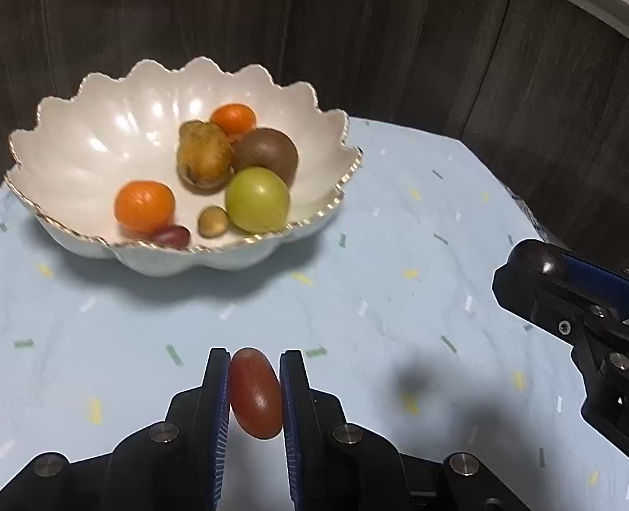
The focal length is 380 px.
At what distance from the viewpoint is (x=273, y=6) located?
0.587 meters

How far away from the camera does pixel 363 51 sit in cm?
56.9

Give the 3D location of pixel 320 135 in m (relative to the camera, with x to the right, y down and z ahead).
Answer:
(0.007, -0.109, 0.338)

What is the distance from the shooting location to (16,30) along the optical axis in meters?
0.297

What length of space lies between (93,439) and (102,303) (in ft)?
0.313

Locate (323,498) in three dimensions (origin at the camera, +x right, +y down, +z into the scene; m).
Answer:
(0.004, 0.048, 0.066)

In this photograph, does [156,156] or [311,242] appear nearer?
[311,242]

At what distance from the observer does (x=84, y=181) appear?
0.936ft

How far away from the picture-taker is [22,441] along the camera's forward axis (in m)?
0.149

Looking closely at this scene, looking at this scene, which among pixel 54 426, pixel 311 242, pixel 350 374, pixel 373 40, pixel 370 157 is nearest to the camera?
pixel 54 426

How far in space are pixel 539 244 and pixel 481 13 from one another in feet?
1.457

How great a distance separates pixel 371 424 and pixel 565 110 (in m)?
0.456

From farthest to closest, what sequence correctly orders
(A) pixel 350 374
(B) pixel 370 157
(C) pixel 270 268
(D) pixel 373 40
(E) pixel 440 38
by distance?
(D) pixel 373 40, (E) pixel 440 38, (B) pixel 370 157, (C) pixel 270 268, (A) pixel 350 374

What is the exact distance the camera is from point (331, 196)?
10.50 inches

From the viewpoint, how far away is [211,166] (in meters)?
0.288

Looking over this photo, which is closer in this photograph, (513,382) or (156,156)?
(513,382)

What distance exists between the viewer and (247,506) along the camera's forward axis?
0.167 metres

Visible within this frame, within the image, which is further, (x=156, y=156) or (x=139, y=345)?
(x=156, y=156)

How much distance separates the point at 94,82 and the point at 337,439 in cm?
38.5

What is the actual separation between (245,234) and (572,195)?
0.453 meters

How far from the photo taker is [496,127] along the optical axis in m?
0.485

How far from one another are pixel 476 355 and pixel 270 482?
17.6cm

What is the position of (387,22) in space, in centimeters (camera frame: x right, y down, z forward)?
(12.8, -36.1, 51.2)
